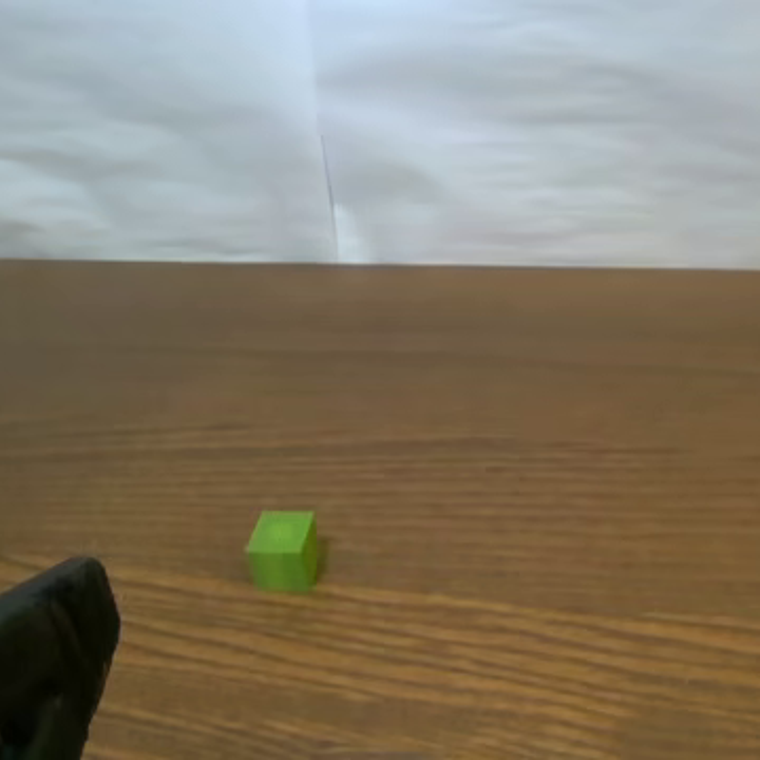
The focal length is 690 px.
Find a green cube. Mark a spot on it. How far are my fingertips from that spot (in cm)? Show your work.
Where the fingertips would meet: pixel (451, 600), depth ≈ 9.9 cm
Green cube: pixel (286, 545), depth ≈ 32.3 cm
Ahead = object depth − fingertip depth = 32.3 − 9.9 = 22.4 cm
Right of the fingertips ≈ -7.6 cm
Down from the fingertips ≈ 4.3 cm
Straight-line distance = √(ahead² + right² + down²) = √(22.4² + (-7.6)² + 4.3²) = 24.0 cm
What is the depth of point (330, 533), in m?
0.363
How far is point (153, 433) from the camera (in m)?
0.448
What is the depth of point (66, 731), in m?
0.087
